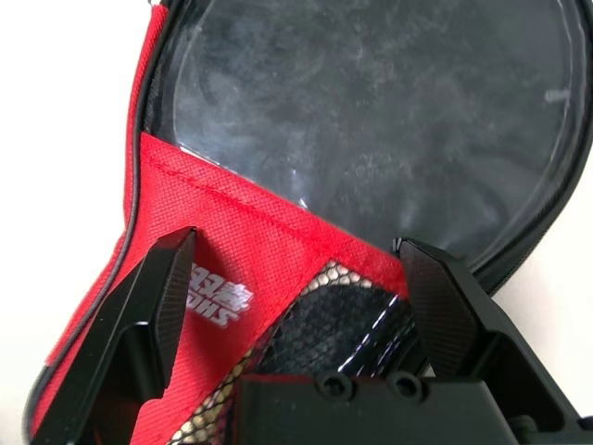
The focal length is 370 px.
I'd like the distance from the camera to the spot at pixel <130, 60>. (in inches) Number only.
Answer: 6.5
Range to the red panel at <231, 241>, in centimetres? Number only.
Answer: 13.5
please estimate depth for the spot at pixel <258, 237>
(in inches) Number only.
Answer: 5.3
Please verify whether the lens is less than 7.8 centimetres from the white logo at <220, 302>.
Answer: nope
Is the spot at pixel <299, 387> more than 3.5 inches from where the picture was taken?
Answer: nope
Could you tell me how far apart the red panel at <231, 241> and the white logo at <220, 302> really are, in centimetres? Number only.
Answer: 2.3
